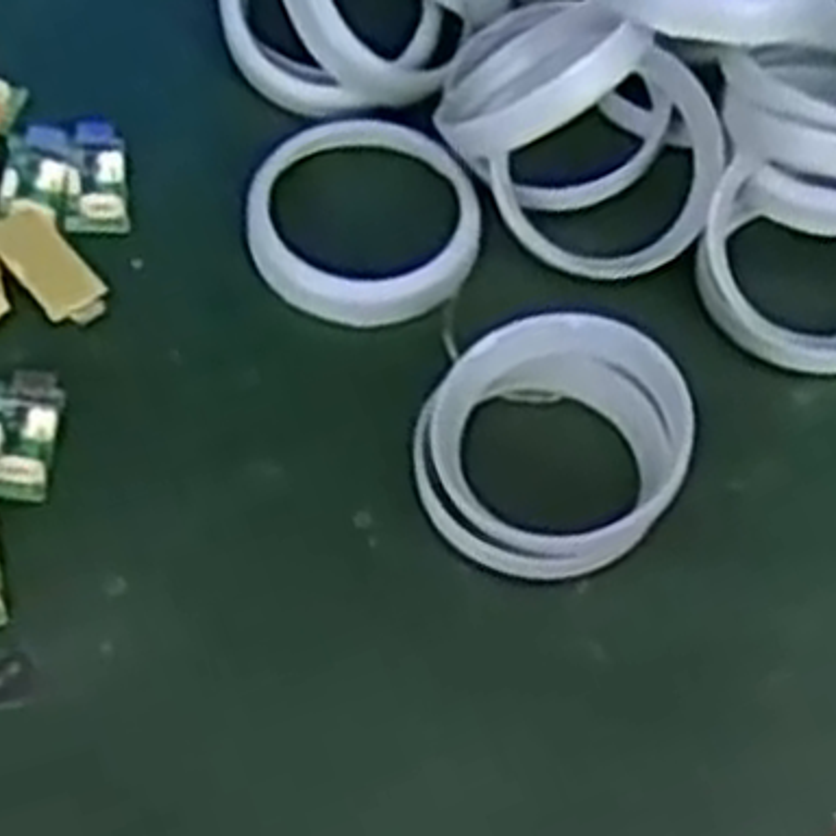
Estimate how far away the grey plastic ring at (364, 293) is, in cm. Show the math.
Edge pixels: (245, 222), (481, 222)
True size ≈ 6.0 cm
Size in the image = 481 − 245 = 236 px
Focal length ≈ 1640 px
Distance = focal length × true size ÷ size in the image = 1640 × 6.0 ÷ 236 = 41.7 cm
